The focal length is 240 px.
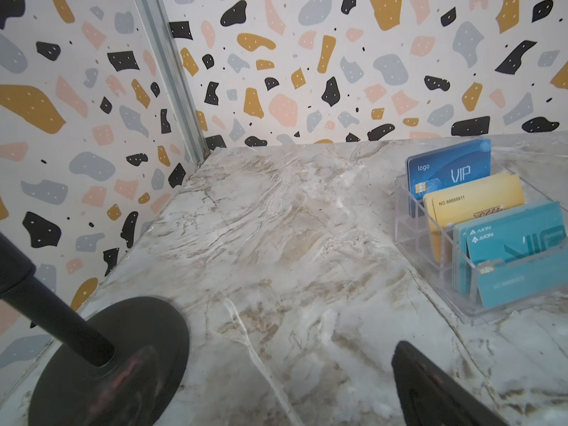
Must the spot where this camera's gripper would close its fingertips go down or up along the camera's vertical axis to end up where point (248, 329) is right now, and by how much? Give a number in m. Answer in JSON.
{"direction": "down", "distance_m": 0.040}

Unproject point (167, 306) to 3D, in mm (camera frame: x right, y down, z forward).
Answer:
(-110, 83, 219)

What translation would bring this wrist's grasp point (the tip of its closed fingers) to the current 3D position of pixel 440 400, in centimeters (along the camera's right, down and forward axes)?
(4.9, -0.5, -2.4)

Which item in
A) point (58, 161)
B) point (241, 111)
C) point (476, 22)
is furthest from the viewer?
point (241, 111)

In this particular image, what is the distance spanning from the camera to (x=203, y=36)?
42.6 cm

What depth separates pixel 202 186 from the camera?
15.82 inches

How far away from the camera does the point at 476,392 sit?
0.16m

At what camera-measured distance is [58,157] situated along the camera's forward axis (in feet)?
0.92

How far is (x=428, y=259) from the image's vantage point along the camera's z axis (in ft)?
0.73

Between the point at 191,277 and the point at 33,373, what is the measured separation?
5.74 inches

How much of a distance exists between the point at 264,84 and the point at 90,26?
0.26 metres

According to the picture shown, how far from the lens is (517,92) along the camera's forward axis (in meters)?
0.41

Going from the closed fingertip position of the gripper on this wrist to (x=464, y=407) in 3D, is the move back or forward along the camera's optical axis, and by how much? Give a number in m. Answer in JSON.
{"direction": "back", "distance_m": 0.028}

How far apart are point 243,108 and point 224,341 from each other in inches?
16.32

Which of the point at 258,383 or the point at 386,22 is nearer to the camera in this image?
the point at 258,383

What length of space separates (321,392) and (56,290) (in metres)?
0.32

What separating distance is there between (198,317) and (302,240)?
13.3 centimetres

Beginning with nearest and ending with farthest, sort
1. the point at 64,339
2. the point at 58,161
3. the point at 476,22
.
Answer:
the point at 64,339
the point at 58,161
the point at 476,22

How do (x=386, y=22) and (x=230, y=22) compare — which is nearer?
(x=386, y=22)

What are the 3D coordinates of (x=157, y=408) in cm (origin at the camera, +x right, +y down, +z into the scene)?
(-8.9, 12.9, 16.0)

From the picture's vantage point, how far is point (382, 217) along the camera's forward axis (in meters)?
0.29

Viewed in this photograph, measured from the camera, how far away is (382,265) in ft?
0.78

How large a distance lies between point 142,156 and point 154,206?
0.08 m

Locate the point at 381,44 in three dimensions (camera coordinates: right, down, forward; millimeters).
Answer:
(153, -248, 398)

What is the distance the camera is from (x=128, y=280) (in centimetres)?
26.1

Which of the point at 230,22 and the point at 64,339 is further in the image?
the point at 230,22

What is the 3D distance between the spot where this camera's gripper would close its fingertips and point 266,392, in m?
0.10
